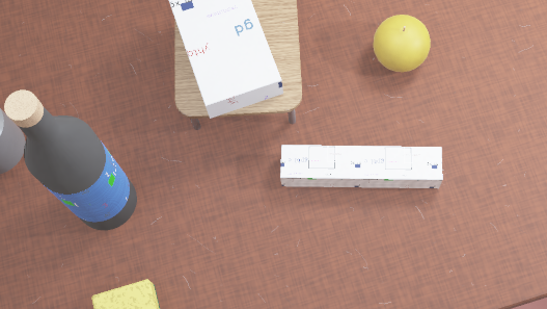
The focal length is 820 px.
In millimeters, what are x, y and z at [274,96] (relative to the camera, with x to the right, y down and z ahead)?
(1, -70, 985)

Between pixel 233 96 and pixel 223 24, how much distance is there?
9.4 cm

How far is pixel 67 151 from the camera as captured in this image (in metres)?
0.826

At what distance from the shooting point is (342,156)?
0.998 meters

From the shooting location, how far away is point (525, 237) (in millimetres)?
985

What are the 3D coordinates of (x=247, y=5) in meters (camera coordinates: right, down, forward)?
(-0.031, -0.179, 0.987)

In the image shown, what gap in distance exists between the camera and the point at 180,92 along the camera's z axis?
997mm

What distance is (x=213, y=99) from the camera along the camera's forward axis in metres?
0.948

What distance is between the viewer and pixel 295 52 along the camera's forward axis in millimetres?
1005

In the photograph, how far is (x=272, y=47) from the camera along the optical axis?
1010mm

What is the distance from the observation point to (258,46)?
0.968m

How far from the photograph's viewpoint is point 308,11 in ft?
3.645

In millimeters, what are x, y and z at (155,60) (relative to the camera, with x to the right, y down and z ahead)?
(-157, -125, 1100)
